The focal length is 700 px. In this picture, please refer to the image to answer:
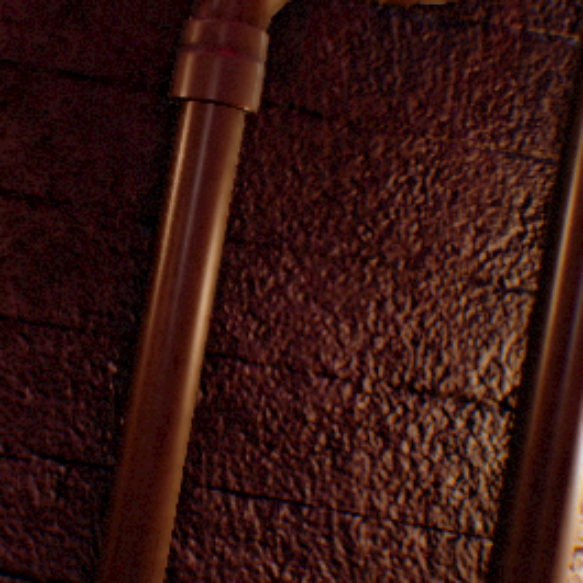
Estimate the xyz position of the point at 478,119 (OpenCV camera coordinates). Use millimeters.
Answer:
(576, -558, 2353)

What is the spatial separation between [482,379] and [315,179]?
32.3 inches

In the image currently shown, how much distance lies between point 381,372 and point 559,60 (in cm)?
114

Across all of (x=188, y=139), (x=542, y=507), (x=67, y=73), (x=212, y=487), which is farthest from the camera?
(x=212, y=487)

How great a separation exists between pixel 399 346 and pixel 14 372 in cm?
122

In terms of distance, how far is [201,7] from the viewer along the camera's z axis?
184cm

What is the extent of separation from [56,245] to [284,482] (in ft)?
3.42

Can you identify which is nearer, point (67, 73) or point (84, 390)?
point (67, 73)

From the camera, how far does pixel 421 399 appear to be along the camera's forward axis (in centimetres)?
247

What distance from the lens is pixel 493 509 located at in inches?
102

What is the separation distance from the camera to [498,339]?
2490 millimetres

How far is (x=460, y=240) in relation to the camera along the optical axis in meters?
2.41

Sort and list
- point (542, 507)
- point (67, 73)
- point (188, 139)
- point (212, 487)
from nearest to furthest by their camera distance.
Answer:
point (188, 139)
point (67, 73)
point (542, 507)
point (212, 487)

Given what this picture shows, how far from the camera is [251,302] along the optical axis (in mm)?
2307

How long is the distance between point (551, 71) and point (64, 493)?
2039mm

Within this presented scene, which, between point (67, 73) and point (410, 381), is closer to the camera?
point (67, 73)

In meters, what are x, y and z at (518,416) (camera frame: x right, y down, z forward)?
(0.60, 0.32, 2.26)

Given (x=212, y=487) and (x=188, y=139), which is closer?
(x=188, y=139)

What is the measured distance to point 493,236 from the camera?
7.97 ft

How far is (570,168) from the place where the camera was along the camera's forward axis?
7.00 ft

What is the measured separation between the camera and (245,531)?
2433 mm

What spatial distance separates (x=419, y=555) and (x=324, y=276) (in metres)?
0.92

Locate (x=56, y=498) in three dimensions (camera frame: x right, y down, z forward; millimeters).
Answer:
(-754, 648, 2290)
